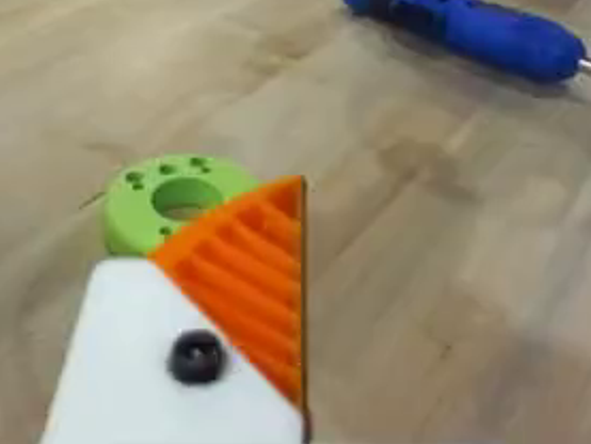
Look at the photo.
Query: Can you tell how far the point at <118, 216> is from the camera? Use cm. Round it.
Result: about 40 centimeters
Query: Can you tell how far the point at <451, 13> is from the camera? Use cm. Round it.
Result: about 59 centimeters
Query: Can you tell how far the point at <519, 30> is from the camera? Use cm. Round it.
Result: about 57 centimeters
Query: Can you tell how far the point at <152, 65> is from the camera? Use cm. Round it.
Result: about 56 centimeters
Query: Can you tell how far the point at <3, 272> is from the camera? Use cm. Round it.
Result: about 39 centimeters
